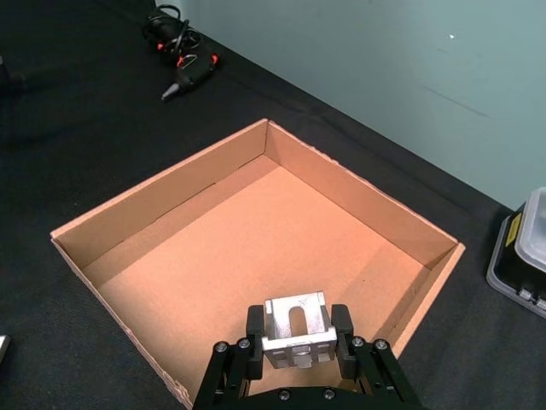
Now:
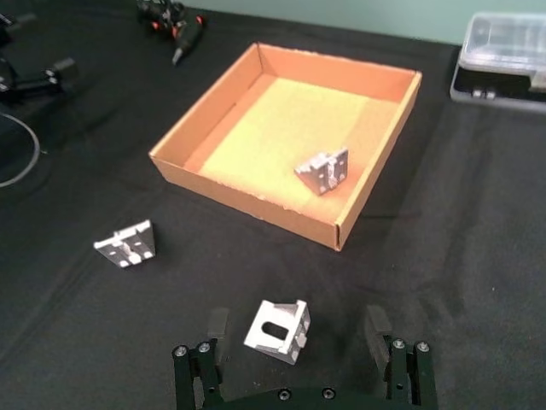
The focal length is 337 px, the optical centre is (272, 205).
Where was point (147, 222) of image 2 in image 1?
[2, 338]
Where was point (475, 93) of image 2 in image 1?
[523, 293]
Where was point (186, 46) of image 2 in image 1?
[186, 84]
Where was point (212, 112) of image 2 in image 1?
[176, 189]
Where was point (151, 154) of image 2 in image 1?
[53, 235]
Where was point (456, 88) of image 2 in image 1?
[498, 274]
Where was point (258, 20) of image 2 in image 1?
[281, 85]
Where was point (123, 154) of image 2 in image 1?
[35, 199]
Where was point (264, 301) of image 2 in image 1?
out of view
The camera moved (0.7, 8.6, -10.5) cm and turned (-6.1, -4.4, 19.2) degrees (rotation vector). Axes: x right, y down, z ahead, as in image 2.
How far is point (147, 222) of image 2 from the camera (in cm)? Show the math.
In image 1: (2, 338)
Lens distortion: small
Corrected for the turn = (2, 338) rotated by (6.1, 4.4, -19.2) degrees = (99, 362)
Parallax in y = 362 - 222 = 140 px
Pixels from centre = 362 - 205 = 157 px
Depth = (focal length * move down - pixels from centre * move ahead) / parallax = (337 * 8.6 - 157 * (-10.5)) / 140 = (2898.2 - (-1648.5)) / 140 = 4546.7 / 140 = 32.5 cm
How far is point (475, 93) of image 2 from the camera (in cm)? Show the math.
In image 1: (523, 293)
Lens distortion: small
Corrected for the turn = (523, 293) rotated by (6.1, 4.4, -19.2) degrees = (573, 165)
Parallax in x = 573 - 475 = 98 px
Pixels from centre = 573 - 272 = 301 px
Depth = (focal length * move right - pixels from centre * move ahead) / parallax = (337 * 0.7 - 301 * (-10.5)) / 98 = (235.9 - (-3160.5)) / 98 = 3396.4 / 98 = 34.7 cm
